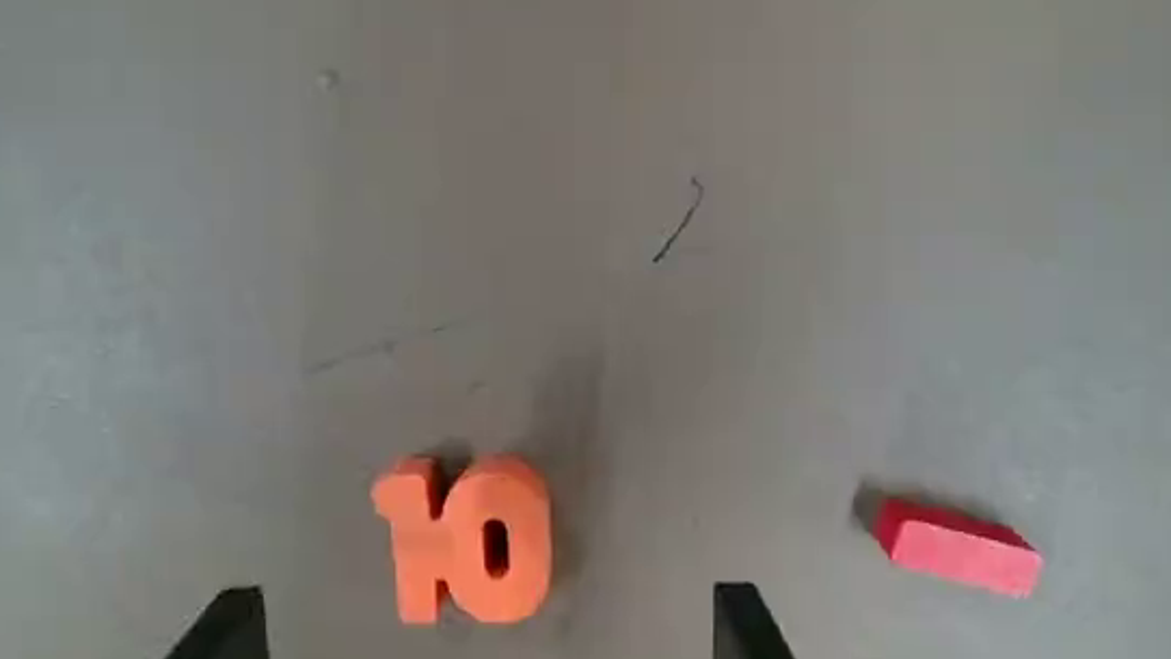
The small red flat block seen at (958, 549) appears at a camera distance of 18 centimeters.
